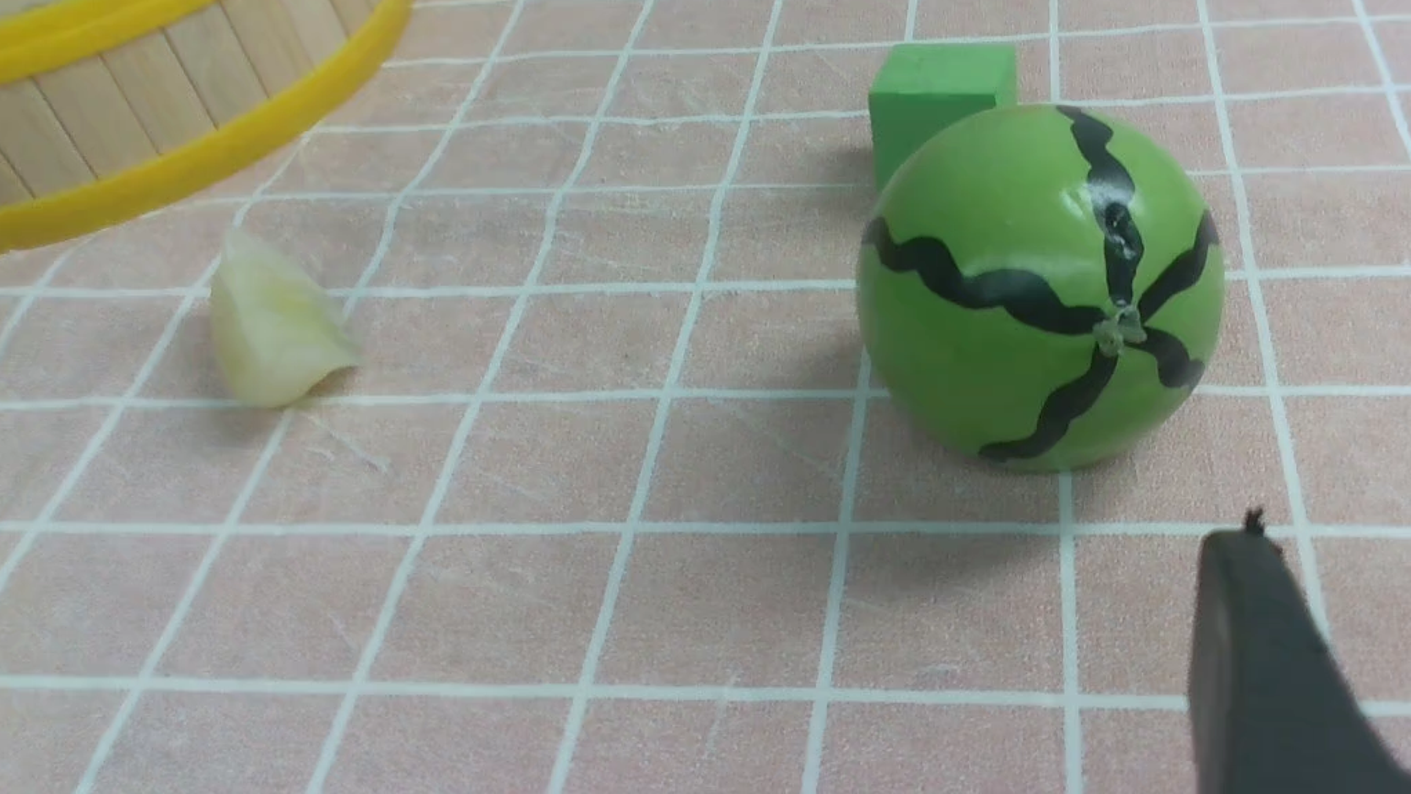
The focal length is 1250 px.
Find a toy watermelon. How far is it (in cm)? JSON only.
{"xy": [1041, 246], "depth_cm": 23.4}
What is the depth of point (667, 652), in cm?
25.9
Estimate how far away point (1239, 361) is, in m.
0.301
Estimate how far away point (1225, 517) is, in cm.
26.8
